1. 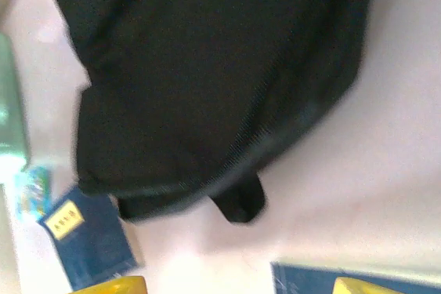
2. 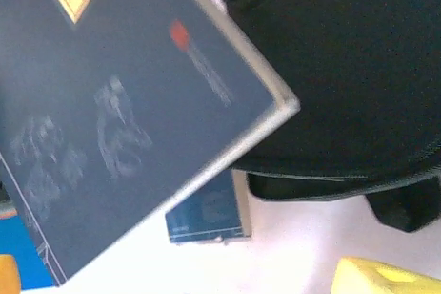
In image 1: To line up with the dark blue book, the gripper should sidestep right.
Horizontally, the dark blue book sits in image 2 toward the left.
